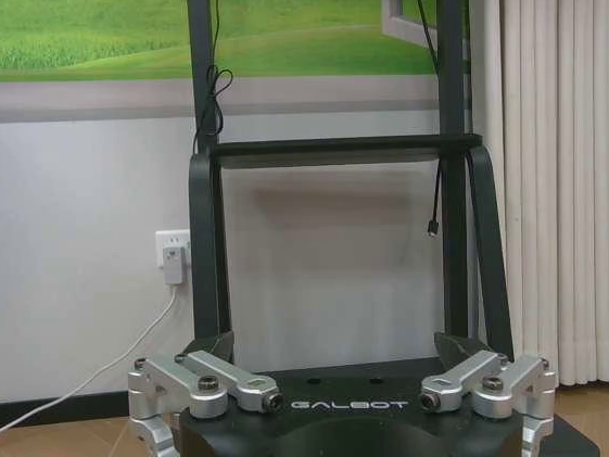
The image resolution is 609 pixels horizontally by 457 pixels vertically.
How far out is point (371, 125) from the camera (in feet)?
3.41

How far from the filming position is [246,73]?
39.34 inches

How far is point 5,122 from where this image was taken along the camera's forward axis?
0.95 metres

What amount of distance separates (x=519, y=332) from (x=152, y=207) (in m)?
0.89

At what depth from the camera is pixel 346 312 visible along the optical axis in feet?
3.49

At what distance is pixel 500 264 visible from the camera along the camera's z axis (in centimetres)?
77.0

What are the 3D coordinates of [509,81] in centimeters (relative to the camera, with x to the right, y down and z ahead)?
(44.5, -31.8, 91.8)

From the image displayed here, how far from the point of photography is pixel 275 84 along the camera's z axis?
100.8cm

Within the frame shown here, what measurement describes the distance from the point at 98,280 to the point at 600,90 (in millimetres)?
1222

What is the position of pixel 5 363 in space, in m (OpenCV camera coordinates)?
(-0.687, 0.310, 0.975)

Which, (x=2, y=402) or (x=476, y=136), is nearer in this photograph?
(x=476, y=136)

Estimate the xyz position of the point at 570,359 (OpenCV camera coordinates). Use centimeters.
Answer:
(62.4, 30.8, 96.5)

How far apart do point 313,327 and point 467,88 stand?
706mm

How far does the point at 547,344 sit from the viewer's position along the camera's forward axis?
953mm

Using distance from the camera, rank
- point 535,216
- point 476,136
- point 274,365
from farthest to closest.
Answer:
point 274,365 → point 535,216 → point 476,136

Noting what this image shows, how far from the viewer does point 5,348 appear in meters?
0.97

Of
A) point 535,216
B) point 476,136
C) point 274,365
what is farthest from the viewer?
point 274,365

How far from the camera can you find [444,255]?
0.97m

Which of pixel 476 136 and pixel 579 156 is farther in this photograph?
pixel 579 156

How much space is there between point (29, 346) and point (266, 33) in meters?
0.91

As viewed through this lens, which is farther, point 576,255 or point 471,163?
point 576,255

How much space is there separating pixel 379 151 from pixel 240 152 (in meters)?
0.25

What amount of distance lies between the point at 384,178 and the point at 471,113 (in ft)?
0.87
